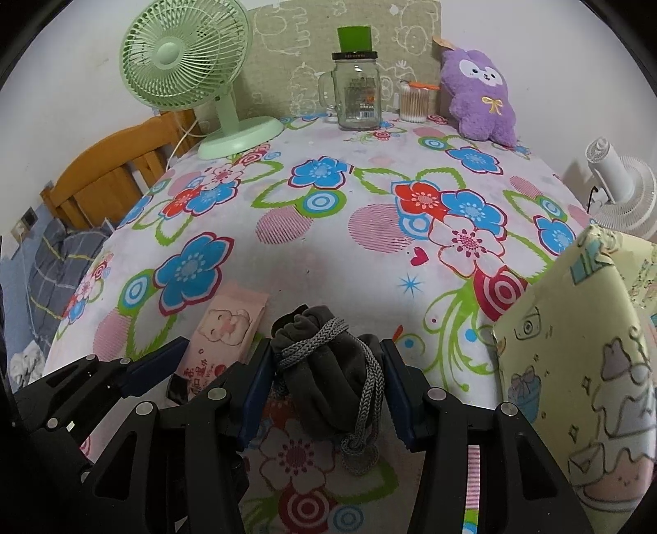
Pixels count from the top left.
Of the grey drawstring pouch seen at (329, 370) and the point at (237, 312), the one farther from the camera is the point at (237, 312).
Seen from the camera, of the point at (344, 156) and the point at (332, 491) the further one is the point at (344, 156).
Along the camera's viewing axis, the point at (194, 385) is 125 mm out.
